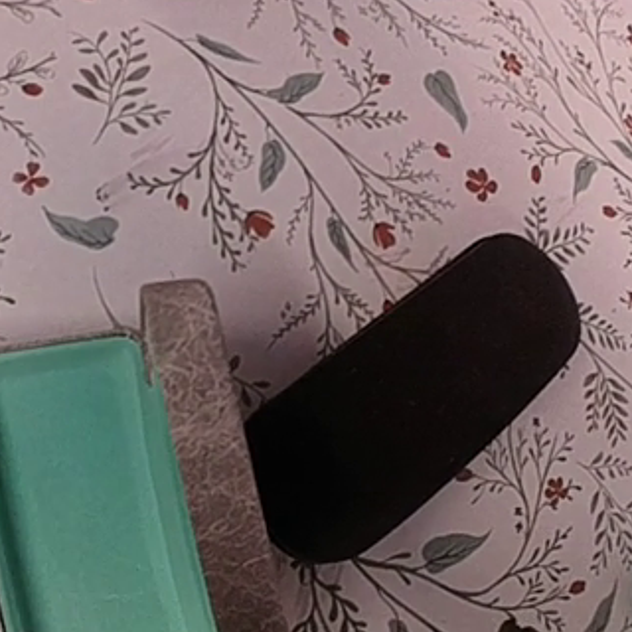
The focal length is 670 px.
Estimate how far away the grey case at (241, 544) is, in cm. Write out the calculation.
Physical size ≈ 1.5 cm
Opposite edges: (201, 554), (266, 539)
Apparent size = √((266 - 201)² + (554 - 539)²) = 67 px
Distance from the camera = focal length × physical size / apparent size = 670 × 1.5 / 67 = 15.0 cm
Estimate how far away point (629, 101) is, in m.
0.339
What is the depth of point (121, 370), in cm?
22.4
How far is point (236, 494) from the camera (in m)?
0.149
